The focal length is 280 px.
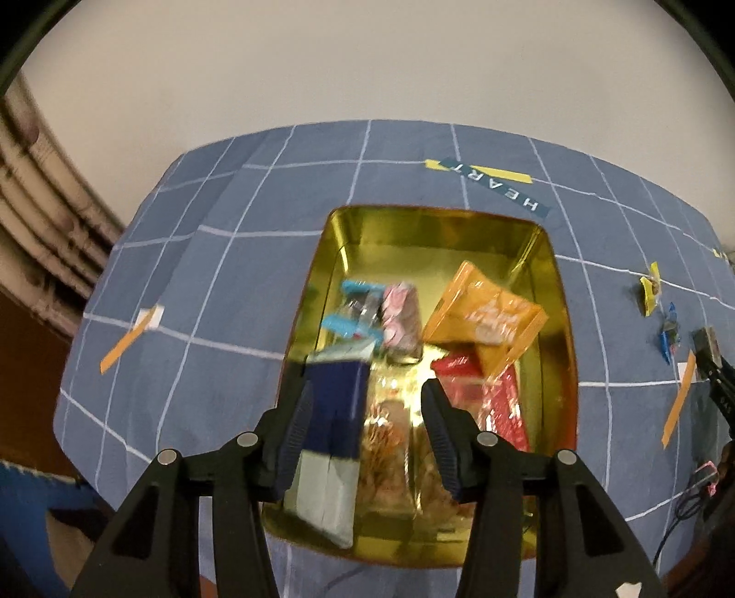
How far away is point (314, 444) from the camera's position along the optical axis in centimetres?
15.3

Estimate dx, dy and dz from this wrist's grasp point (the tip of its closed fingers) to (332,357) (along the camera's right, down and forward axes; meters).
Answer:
(-0.021, -0.007, 0.044)

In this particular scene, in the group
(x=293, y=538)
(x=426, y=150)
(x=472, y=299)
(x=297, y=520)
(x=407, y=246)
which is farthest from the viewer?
(x=426, y=150)

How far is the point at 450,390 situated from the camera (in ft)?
0.574

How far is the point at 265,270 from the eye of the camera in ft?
0.830

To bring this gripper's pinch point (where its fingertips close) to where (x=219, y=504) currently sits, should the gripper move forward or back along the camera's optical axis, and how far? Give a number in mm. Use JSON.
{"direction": "back", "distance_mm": 83}

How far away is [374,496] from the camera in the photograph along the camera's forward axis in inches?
5.74

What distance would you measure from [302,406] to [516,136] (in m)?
0.452

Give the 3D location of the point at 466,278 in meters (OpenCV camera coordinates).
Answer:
(0.074, -0.026, 0.200)

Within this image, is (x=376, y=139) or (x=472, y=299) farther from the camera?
(x=376, y=139)

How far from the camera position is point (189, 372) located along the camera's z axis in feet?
0.691

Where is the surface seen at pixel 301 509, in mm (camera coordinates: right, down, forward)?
(-39, 118, 137)

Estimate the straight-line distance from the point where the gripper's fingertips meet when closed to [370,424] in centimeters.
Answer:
4.8

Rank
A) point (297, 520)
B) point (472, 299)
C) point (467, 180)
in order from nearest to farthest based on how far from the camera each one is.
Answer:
point (297, 520) → point (472, 299) → point (467, 180)

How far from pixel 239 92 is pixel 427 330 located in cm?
46.7

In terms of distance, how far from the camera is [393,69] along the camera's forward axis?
285mm

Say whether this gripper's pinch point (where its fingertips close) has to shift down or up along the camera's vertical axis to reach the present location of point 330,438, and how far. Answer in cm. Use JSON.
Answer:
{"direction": "down", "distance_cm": 3.6}

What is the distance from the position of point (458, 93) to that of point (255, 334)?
406 mm

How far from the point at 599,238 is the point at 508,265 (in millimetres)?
145

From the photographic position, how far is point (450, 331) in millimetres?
186

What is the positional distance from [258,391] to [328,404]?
0.242 feet

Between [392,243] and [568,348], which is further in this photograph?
[392,243]

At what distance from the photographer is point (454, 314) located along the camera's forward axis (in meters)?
0.187

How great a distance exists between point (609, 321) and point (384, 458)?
0.232 m

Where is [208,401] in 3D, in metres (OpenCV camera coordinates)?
(-0.130, 0.073, 0.199)

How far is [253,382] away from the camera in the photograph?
0.672ft

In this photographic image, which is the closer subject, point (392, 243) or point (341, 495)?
point (341, 495)
